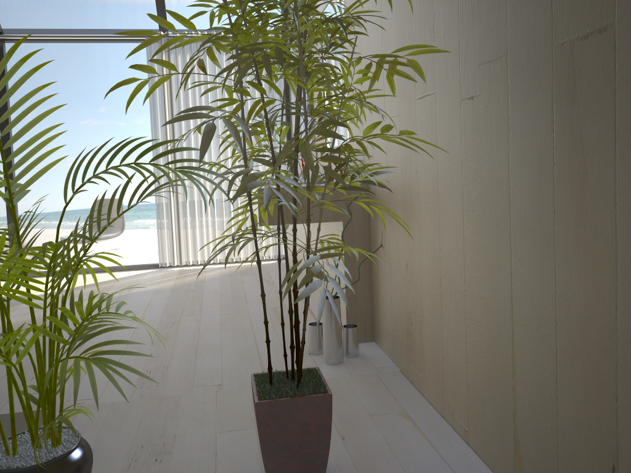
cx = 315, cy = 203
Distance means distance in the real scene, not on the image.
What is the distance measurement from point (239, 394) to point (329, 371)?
1.34 feet

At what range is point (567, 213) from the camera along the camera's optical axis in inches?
44.5

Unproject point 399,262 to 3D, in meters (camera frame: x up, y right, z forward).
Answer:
(-0.24, 0.34, 2.22)

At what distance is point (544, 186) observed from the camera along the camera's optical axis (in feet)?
3.96

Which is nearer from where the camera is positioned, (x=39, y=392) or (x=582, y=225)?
(x=582, y=225)

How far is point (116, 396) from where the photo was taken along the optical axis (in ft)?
6.98

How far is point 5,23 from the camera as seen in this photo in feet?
44.0

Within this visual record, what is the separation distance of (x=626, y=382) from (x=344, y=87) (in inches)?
33.2

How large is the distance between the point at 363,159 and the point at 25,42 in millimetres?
3623

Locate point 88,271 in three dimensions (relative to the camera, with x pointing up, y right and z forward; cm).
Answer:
(-60, -203, 487)

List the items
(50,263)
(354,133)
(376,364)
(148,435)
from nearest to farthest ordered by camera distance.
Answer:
1. (50,263)
2. (148,435)
3. (376,364)
4. (354,133)

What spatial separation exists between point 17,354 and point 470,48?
140 centimetres

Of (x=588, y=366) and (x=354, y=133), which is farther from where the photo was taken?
(x=354, y=133)

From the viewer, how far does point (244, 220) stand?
5.35ft

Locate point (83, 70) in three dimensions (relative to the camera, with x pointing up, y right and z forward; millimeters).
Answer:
(3475, -6047, 14217)

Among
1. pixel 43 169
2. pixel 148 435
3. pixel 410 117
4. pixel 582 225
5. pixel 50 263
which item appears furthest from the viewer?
pixel 410 117

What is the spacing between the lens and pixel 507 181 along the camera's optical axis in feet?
4.45

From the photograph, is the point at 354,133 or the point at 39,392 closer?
the point at 39,392

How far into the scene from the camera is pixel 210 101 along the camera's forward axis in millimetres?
4911

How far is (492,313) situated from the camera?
1468 mm

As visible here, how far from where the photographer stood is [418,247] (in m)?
2.00

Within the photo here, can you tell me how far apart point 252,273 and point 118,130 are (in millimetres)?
11337

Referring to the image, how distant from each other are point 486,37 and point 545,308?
27.7 inches
